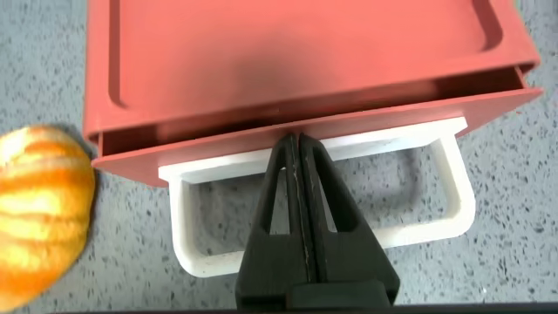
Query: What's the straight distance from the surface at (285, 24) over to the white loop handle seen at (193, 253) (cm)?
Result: 11.1 centimetres
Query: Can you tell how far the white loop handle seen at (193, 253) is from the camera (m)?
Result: 0.127 metres
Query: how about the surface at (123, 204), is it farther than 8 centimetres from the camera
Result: Yes
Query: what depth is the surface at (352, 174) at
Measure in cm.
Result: 18.4 centimetres
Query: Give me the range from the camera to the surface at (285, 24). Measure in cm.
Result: 12.6 centimetres
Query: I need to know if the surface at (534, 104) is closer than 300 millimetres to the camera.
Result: Yes
